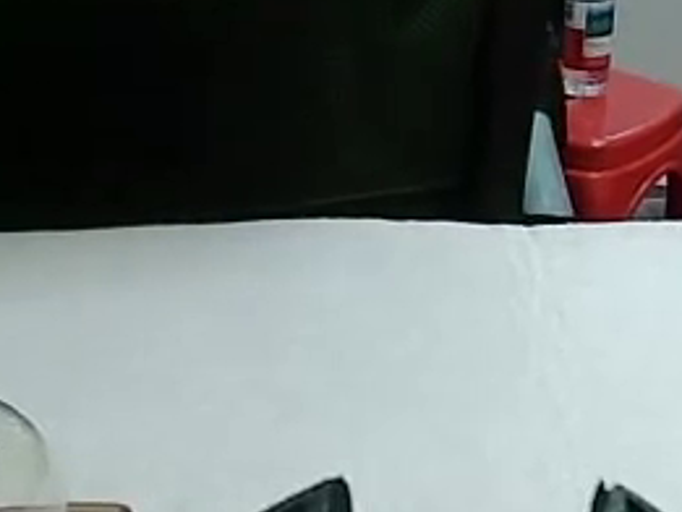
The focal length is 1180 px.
How do point (x=145, y=463) and point (x=82, y=252) compare, which is closer to the camera?
Answer: point (x=145, y=463)
So how far away from us is point (x=429, y=252) in this picture?
Answer: about 45.1cm
Determine whether point (x=273, y=160) or point (x=301, y=484) is closer to the camera.
Answer: point (x=301, y=484)
Distance of point (x=445, y=380) from the lens?
Answer: about 37.9cm
Range to point (x=670, y=440)?
Answer: about 34.8cm
Between point (x=145, y=463) and point (x=445, y=380), how far is it?
Answer: about 9.9cm
Judging from the image, how far is point (x=301, y=484) from point (x=670, y=440)?
Answer: about 11.0cm
Between point (x=82, y=252) and point (x=429, y=252), what's the distance?
Answer: about 13.4cm
